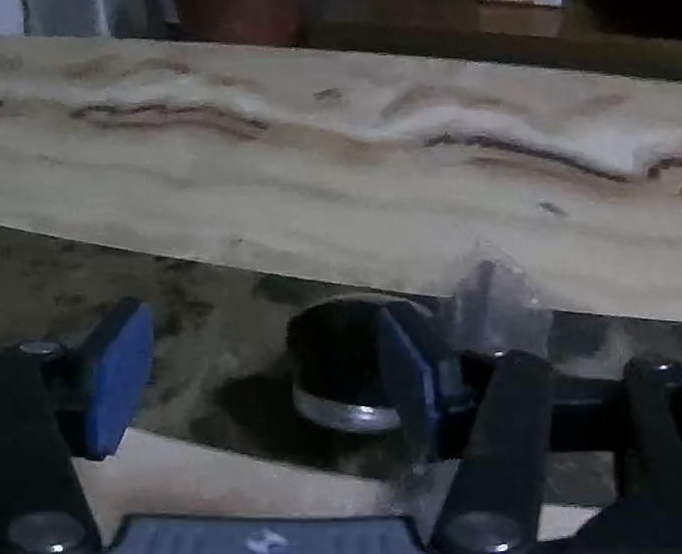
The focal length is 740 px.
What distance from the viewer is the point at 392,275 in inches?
13.22

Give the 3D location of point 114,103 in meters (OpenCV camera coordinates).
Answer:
(-0.157, -0.118, 0.490)

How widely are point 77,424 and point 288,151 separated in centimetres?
35.0

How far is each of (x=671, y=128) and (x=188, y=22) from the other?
2.758ft

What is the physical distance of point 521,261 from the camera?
1.131 feet

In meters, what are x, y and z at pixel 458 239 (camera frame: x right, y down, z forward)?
(0.057, -0.018, 0.360)

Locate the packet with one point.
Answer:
[497,296]

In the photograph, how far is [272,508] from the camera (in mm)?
234

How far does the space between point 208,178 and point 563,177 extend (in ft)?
0.65

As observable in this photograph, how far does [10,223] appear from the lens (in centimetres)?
36.5

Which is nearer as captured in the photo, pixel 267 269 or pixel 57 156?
pixel 267 269

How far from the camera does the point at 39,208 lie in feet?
1.25

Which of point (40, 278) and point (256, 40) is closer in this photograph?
point (40, 278)

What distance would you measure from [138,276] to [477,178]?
0.625 ft

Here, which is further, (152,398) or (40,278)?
(40,278)

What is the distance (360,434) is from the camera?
0.26 metres

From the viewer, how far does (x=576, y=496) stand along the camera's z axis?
0.24 meters

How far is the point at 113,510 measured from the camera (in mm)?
229
